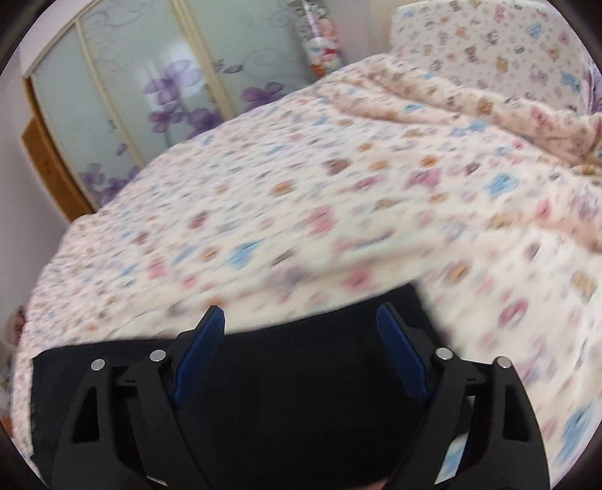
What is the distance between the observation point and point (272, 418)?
0.129m

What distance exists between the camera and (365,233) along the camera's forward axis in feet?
0.728

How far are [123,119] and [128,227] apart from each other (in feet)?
5.209

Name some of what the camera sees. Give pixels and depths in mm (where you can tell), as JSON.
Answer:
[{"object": "bed cover", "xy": [301, 189], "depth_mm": 311}, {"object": "pillow", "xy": [489, 45]}]

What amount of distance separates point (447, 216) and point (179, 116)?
1940mm

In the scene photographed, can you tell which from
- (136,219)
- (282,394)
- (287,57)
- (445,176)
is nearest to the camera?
(282,394)

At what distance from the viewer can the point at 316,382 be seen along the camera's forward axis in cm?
14.0

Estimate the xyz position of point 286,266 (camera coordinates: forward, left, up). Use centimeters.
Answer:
(22.8, 1.4, -2.0)

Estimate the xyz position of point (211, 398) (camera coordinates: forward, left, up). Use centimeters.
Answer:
(14.8, 7.2, -12.3)

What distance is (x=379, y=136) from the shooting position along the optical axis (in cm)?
34.5

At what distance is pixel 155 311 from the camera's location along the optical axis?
238mm

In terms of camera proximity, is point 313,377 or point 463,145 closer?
point 313,377

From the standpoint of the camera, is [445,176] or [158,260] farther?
[158,260]

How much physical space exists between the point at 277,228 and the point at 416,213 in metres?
0.155

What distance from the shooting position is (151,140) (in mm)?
1484

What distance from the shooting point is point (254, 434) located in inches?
4.80

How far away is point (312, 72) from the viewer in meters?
1.495

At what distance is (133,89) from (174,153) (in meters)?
1.244
